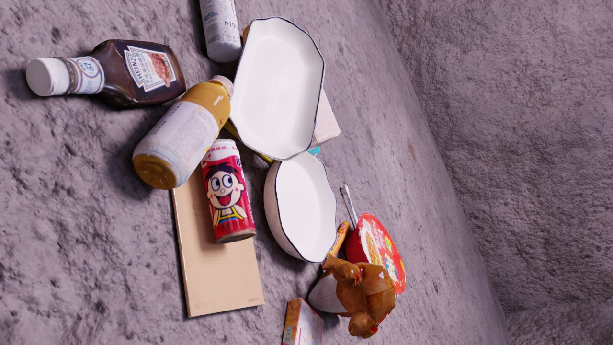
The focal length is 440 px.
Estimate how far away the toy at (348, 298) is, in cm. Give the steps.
Opposite edges: (322, 263), (389, 312)
Real size ≈ 14.3 cm
Size in pixels = √((389 − 322)² + (312 − 263)²) = 83 px
Depth = focal length × real size ÷ size in pixels = 440 × 14.3 ÷ 83 = 75.8 cm
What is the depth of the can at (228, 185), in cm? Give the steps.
Opposite edges: (215, 140), (236, 241)
Real size ≈ 13.9 cm
Size in pixels = √((236 − 215)² + (241 − 140)²) = 103 px
Depth = focal length × real size ÷ size in pixels = 440 × 13.9 ÷ 103 = 59.4 cm
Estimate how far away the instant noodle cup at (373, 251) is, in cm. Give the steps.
Opposite edges: (345, 240), (406, 282)
Real size ≈ 16.6 cm
Size in pixels = √((406 − 345)² + (282 − 240)²) = 74 px
Depth = focal length × real size ÷ size in pixels = 440 × 16.6 ÷ 74 = 98.7 cm
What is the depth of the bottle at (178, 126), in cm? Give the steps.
Opposite edges: (232, 83), (143, 181)
Real size ≈ 16.7 cm
Size in pixels = √((232 − 143)² + (181 − 83)²) = 132 px
Depth = focal length × real size ÷ size in pixels = 440 × 16.7 ÷ 132 = 55.7 cm
